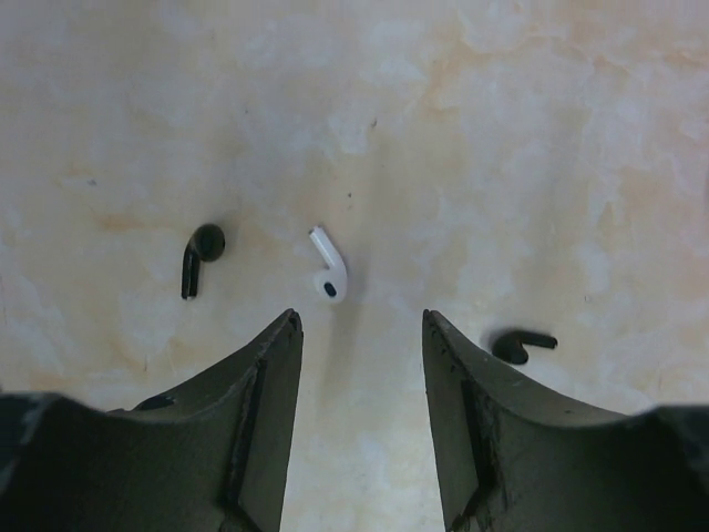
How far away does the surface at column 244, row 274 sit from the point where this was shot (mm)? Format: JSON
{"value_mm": 182}
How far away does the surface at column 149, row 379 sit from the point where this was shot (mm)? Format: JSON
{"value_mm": 180}
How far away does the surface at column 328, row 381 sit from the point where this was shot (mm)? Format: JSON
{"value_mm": 189}
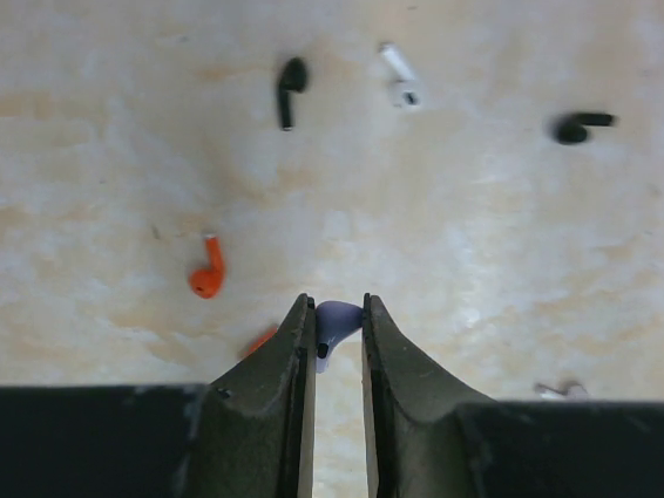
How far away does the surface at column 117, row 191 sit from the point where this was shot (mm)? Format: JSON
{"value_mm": 222}
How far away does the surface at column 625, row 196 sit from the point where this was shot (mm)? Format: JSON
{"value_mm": 243}
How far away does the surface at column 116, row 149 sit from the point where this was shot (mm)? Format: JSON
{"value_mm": 216}
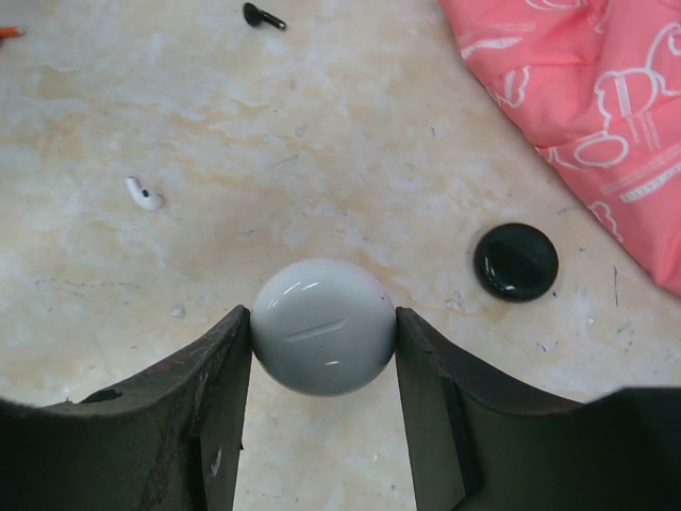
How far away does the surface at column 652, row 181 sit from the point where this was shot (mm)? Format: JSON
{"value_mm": 220}
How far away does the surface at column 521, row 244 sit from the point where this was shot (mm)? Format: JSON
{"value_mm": 245}
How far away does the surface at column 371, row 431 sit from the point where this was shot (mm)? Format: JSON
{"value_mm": 240}
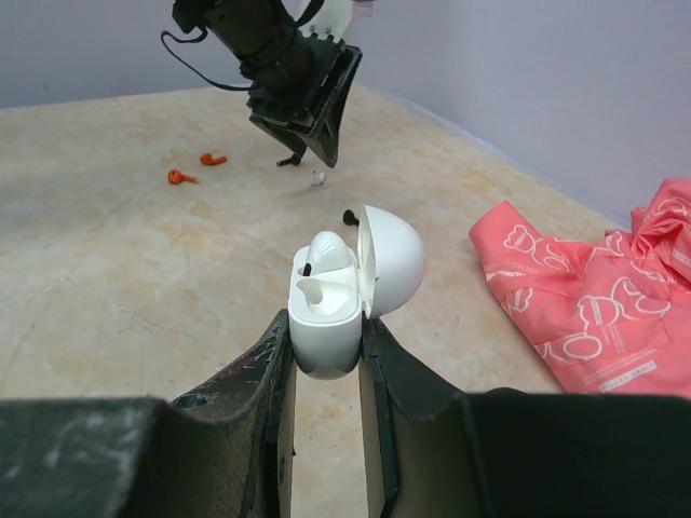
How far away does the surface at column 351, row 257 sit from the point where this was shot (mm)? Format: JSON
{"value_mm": 134}
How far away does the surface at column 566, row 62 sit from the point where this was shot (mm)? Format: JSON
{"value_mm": 562}
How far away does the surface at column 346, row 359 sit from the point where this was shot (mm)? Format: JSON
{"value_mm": 115}
